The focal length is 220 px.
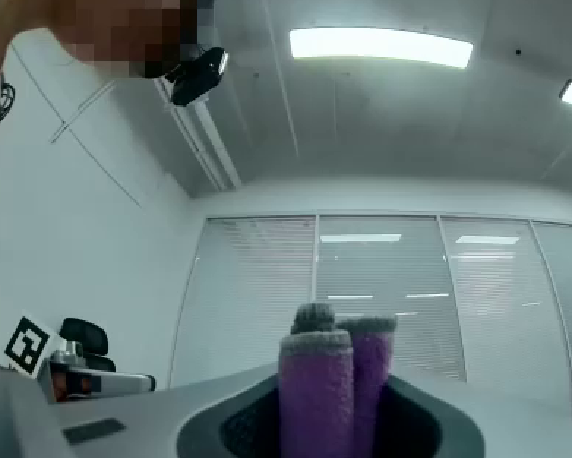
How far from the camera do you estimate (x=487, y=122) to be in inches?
72.65

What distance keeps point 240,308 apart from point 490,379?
194.7 cm

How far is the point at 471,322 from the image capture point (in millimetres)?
1142

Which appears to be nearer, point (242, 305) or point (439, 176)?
point (242, 305)

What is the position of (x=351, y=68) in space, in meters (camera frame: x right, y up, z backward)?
(0.572, 1.629, -1.919)

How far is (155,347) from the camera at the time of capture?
158.1 centimetres

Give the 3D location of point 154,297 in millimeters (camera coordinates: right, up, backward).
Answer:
(-1134, -545, -1756)

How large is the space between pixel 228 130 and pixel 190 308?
196.9 centimetres

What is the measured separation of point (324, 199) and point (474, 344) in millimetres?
1735

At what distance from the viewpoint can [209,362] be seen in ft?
4.859

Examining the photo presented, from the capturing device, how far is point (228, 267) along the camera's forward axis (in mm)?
1873

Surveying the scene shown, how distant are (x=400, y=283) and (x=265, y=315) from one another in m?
1.047

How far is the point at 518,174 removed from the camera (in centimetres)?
171.4

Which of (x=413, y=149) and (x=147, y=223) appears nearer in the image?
(x=147, y=223)

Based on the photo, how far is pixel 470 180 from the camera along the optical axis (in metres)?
1.799

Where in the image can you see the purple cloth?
(328, 444)

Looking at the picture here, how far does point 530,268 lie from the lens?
3.881ft

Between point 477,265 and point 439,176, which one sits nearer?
point 477,265
